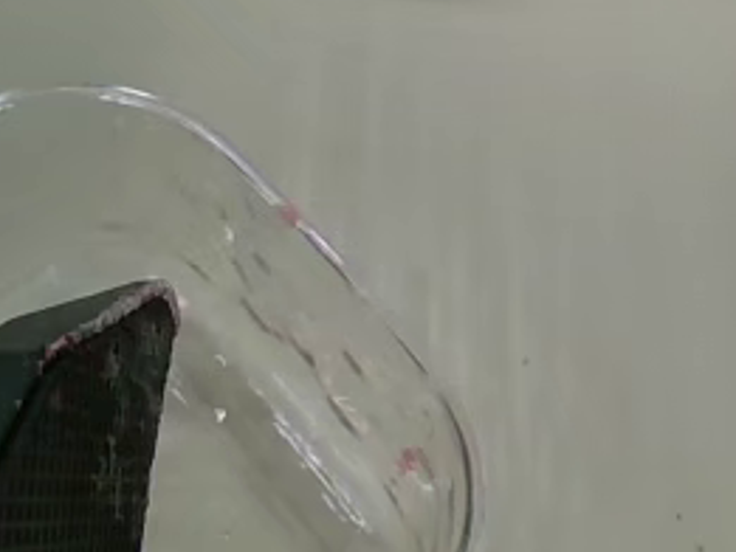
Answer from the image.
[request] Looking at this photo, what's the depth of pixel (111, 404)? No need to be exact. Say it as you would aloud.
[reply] nine centimetres
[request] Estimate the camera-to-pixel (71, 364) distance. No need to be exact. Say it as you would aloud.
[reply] eight centimetres
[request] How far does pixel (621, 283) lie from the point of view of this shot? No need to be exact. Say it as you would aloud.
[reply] thirty-three centimetres
